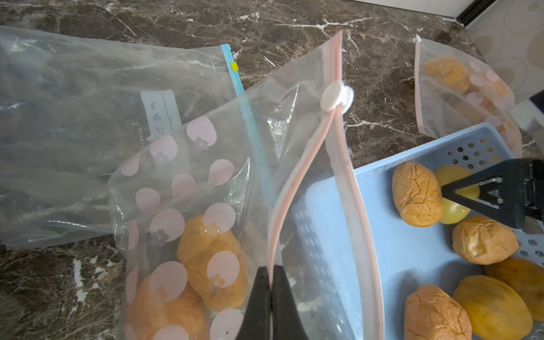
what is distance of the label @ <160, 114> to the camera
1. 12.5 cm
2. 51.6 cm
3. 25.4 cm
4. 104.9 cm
3.

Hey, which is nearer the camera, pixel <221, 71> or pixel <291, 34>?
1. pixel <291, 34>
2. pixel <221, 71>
2.

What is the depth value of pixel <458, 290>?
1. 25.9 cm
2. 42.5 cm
1.

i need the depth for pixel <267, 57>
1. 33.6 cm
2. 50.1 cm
1.

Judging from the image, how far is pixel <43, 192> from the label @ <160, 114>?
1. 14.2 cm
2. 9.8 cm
1.

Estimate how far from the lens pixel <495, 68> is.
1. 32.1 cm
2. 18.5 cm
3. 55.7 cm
3.

